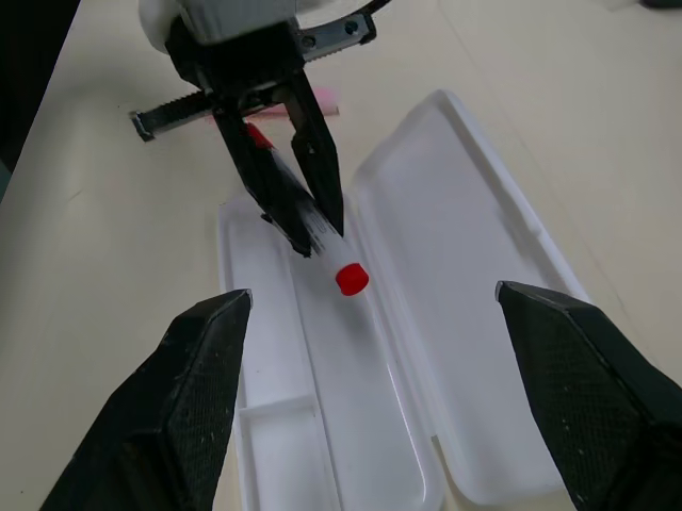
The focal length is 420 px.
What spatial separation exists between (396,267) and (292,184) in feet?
0.266

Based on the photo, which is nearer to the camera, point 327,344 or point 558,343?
point 558,343

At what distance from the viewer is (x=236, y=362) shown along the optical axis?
0.093 metres

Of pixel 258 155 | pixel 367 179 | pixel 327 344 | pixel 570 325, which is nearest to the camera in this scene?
pixel 570 325

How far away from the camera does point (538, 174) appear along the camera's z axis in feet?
1.092

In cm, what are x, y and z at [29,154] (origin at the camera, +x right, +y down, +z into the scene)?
(-21.5, -7.1, 29.0)

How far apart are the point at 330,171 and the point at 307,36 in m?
0.058

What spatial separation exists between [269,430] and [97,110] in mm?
276

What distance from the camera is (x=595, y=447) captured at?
67 millimetres

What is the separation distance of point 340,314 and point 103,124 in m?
0.234

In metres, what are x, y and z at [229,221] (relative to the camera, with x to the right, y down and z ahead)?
(-0.067, -0.021, 0.264)

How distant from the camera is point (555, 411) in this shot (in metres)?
0.078

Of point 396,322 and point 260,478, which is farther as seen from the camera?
point 396,322

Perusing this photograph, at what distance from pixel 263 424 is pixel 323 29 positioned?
0.181 meters

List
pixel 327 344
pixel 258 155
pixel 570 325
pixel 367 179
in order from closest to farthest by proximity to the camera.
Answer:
pixel 570 325 < pixel 258 155 < pixel 327 344 < pixel 367 179

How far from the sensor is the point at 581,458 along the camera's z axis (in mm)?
70

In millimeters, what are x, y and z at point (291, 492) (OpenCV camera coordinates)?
(-20, 107, 187)

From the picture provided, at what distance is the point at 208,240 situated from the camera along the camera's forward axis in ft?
0.852

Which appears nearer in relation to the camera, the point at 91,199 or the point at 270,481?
the point at 270,481

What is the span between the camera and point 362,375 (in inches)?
8.58

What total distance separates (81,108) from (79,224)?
0.384ft

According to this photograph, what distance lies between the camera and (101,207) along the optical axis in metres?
0.270

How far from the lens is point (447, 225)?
213 mm
